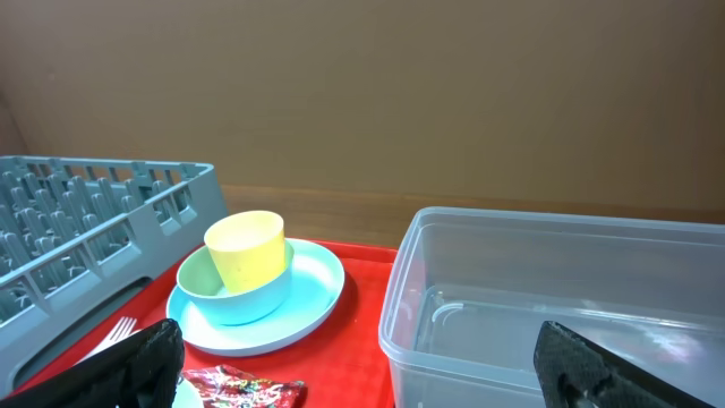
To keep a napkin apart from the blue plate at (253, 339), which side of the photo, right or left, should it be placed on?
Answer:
right
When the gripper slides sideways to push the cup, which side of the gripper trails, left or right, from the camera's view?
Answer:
right
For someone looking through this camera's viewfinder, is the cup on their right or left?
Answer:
left
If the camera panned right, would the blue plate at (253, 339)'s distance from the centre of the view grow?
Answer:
yes
